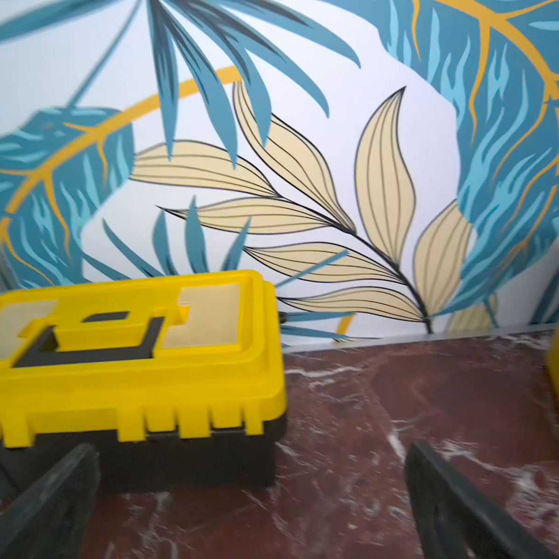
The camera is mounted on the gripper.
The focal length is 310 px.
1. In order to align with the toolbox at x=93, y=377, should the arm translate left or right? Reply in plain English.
To line up with the toolbox at x=93, y=377, the gripper must shift left.
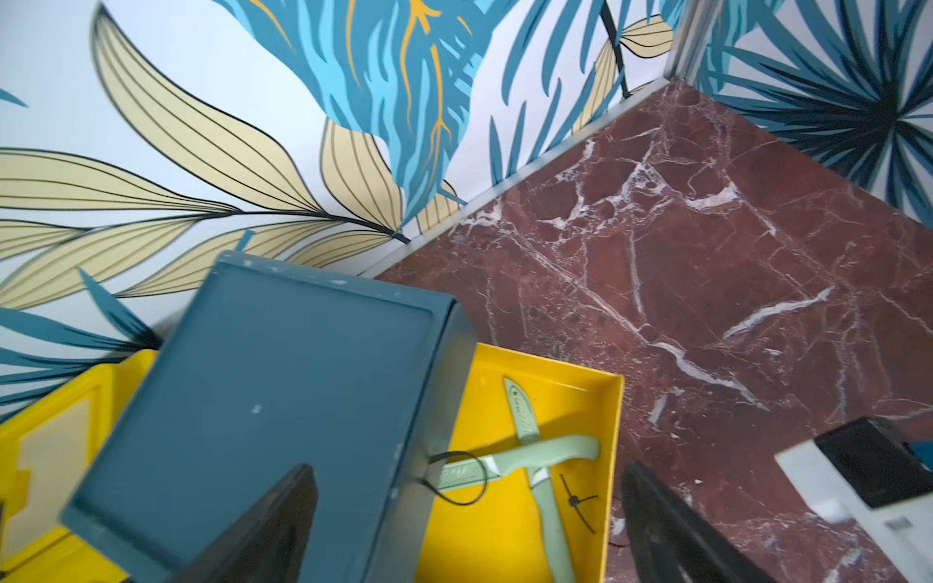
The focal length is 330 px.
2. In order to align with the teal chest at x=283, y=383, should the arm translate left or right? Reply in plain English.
To line up with the teal chest at x=283, y=383, the gripper must shift left.
